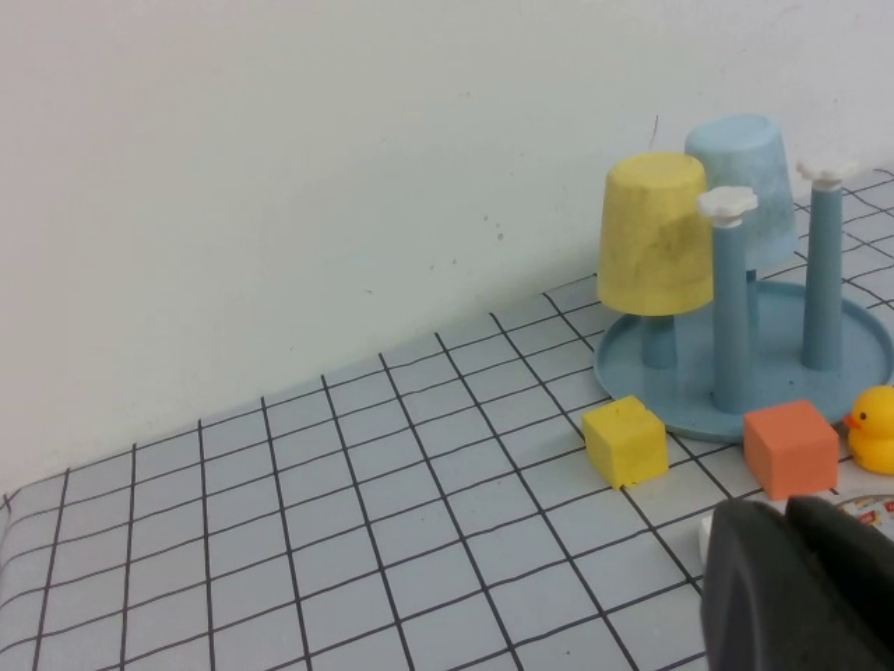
A grasp on the yellow cube at <622, 432> requires a jaw opening of about 49 millimetres.
The estimated depth of the small yellow toy at <870, 420> from the camera is 447 millimetres.
